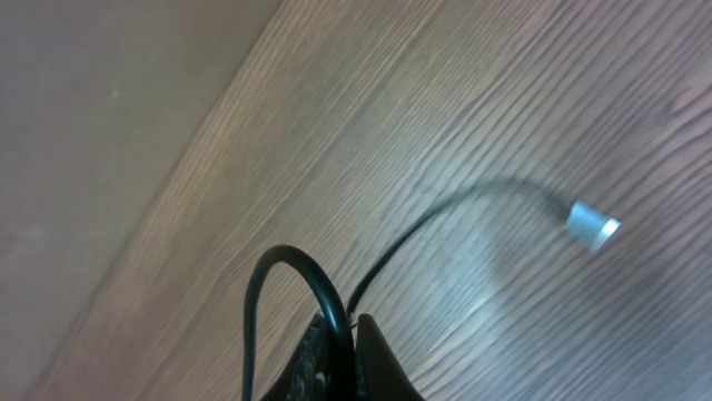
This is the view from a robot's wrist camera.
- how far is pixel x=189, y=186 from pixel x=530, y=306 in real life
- About 40.7 centimetres.
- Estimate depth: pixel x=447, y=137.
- About 33.3 centimetres.
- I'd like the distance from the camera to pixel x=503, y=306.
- About 30.3 centimetres.
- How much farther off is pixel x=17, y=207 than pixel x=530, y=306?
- About 7.6 centimetres.
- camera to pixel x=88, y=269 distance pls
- About 49.0 centimetres.
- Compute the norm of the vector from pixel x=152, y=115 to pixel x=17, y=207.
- About 16.4 centimetres.
